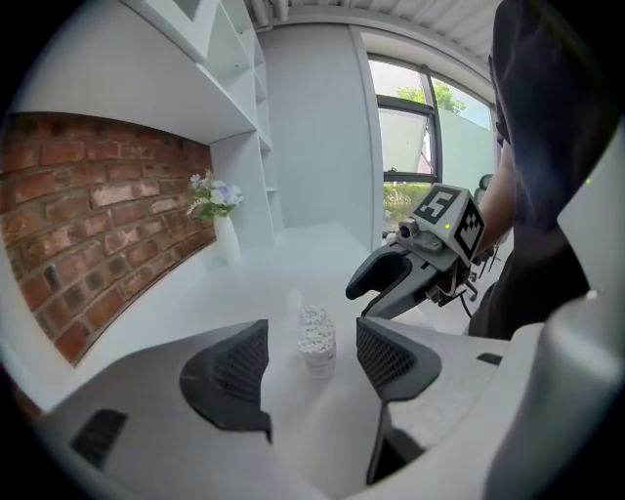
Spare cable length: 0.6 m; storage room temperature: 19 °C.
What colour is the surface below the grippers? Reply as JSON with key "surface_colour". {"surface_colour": "white"}
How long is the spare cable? 0.6 m long
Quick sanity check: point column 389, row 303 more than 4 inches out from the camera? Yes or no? yes
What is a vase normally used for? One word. Flowers
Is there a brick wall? Yes, on the left.
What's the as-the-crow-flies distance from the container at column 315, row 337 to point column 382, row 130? 73 inches
